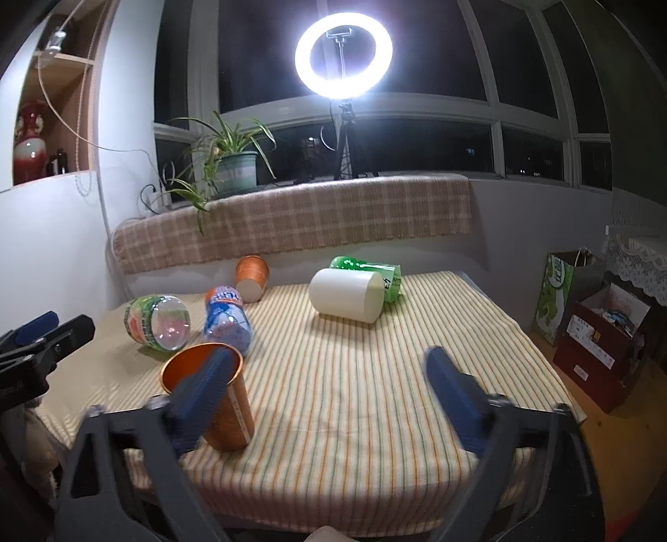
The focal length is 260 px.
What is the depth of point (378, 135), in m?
1.152
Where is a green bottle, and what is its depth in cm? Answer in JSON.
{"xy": [390, 273], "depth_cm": 39.3}
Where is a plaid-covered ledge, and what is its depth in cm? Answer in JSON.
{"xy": [318, 215], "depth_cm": 51.7}
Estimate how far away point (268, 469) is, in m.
0.167
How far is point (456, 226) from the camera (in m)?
0.509
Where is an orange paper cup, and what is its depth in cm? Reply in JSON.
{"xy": [251, 268], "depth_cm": 48.1}
